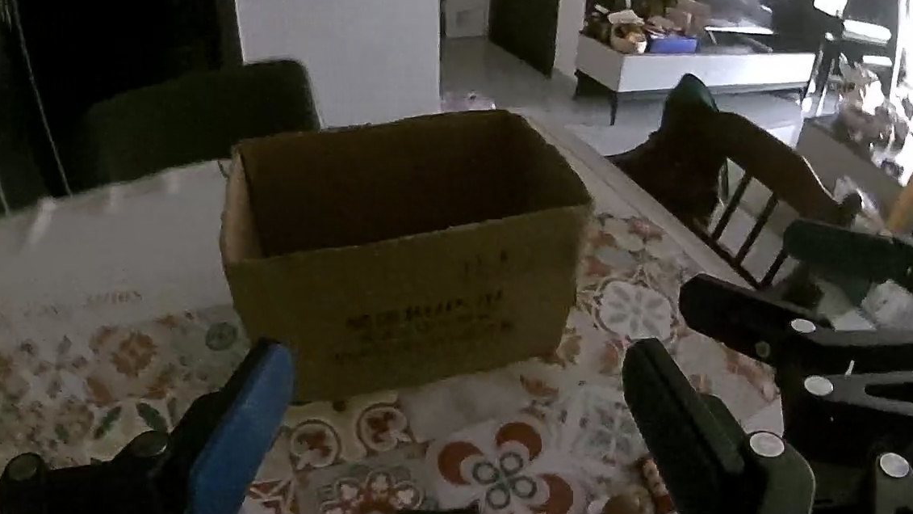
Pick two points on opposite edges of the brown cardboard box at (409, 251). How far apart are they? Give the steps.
True size ≈ 20.4 cm
Edges: (393, 123), (426, 382)
Size in pixels = √((426 - 393)² + (382 - 123)²) = 261 px
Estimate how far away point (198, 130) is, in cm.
64.6
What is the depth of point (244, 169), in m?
0.37
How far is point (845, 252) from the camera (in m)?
0.16
